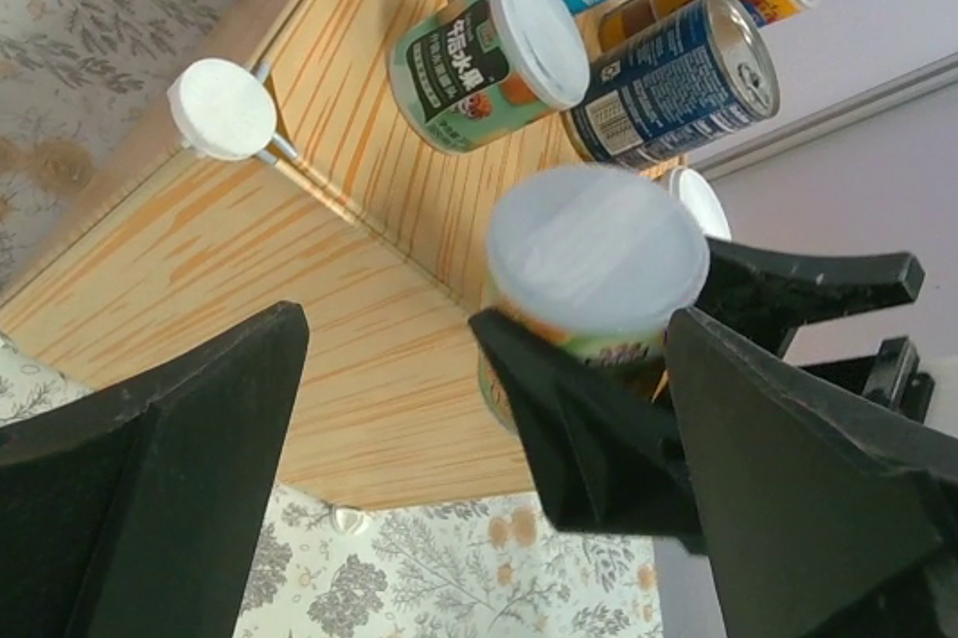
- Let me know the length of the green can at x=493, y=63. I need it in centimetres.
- 9.1cm
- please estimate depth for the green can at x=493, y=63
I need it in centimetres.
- 29.6cm
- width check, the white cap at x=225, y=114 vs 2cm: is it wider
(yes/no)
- yes
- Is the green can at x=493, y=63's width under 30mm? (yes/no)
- no
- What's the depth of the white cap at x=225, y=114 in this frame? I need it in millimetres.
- 235mm
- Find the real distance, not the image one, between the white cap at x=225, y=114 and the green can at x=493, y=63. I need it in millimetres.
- 113mm
